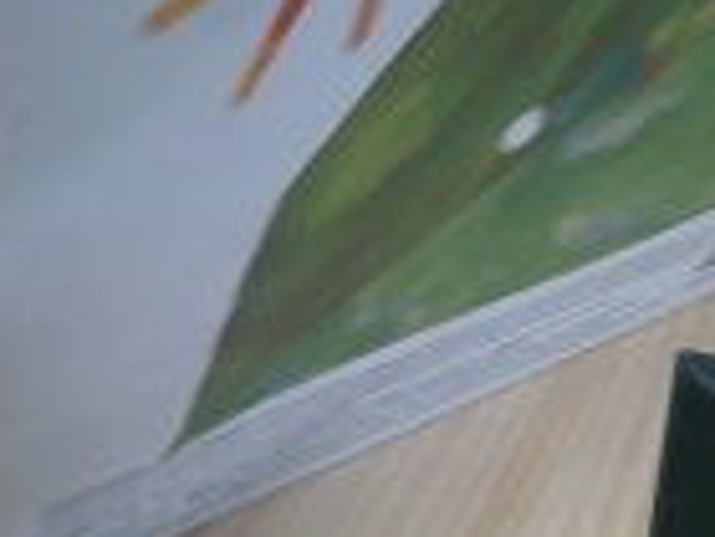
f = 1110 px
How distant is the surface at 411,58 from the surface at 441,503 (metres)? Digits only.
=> 0.08
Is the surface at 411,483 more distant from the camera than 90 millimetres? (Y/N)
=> Y.
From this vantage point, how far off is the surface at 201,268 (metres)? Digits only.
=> 0.11
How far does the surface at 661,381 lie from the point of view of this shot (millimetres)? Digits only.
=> 194
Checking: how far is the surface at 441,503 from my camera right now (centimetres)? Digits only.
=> 17
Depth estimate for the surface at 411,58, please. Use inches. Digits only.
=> 4
